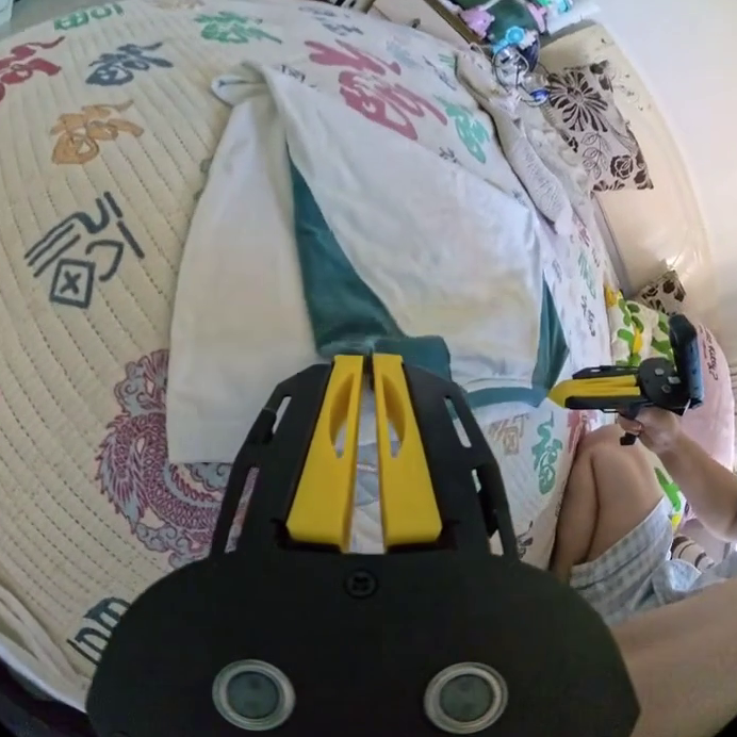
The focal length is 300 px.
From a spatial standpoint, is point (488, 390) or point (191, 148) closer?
point (191, 148)

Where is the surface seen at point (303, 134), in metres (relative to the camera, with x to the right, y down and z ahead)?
(-0.059, -0.207, 0.212)

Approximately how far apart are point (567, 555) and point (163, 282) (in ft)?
2.18

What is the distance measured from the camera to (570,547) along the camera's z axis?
40.7 cm

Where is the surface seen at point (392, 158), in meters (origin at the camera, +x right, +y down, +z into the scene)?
(0.026, -0.230, 0.277)

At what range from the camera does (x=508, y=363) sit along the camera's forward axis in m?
0.34

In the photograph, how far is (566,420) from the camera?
0.45 metres

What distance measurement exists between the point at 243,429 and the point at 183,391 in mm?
40

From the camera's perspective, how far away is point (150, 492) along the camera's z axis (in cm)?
12.8

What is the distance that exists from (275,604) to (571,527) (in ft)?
1.93

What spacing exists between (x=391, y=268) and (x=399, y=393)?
0.585 ft

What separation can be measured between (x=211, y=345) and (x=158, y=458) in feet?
0.23

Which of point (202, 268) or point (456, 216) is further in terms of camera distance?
point (456, 216)

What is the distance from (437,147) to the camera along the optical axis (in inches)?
13.38

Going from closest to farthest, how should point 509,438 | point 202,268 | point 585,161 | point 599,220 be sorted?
point 202,268, point 509,438, point 585,161, point 599,220

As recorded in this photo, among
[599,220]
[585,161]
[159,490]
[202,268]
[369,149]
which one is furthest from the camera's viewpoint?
[599,220]

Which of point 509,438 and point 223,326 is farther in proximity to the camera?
point 509,438

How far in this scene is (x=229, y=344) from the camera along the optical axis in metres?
0.16

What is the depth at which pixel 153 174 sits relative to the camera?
0.448 feet

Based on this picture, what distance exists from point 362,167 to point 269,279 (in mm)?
162

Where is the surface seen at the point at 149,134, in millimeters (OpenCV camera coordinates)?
(-155, -160, 133)

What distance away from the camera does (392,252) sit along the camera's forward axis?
0.835 ft

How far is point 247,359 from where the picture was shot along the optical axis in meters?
0.17
